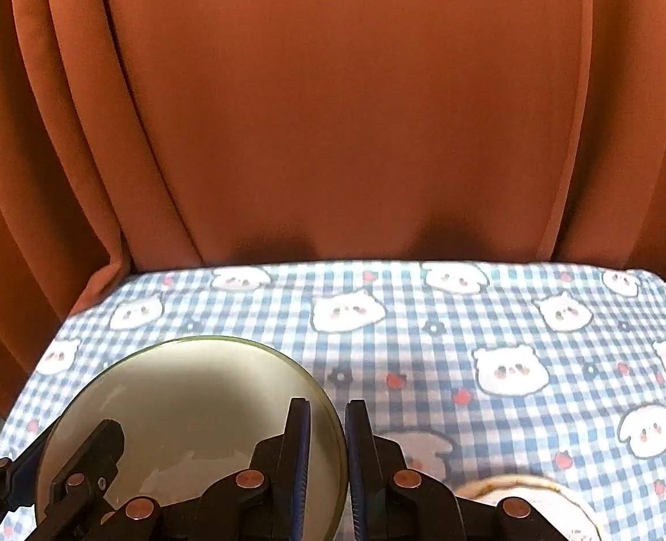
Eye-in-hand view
What's the distance from my viewpoint to point (526, 257)? A rough figure will do. Tell me briefly.
About 52 cm from the camera.
Could you tell me how far apart point (365, 337) and point (329, 118) really are? A rough figure will do. Tell me briefly.
Best guess: 28 cm.
Point (508, 81) to point (526, 257), how far? A rough figure will do. Tell me briefly.
Just about 29 cm.
From where this photo was taken, how far away is point (365, 337)? A rough figure will do. Tell me briefly.
Approximately 43 cm.
how far is point (379, 393) from point (544, 119) in real life
A rough figure will do. Tell me briefly.
~41 cm
Camera-to-point (379, 393) range? A rough figure will do. Answer in a sentence.
It's roughly 37 cm from the lens.
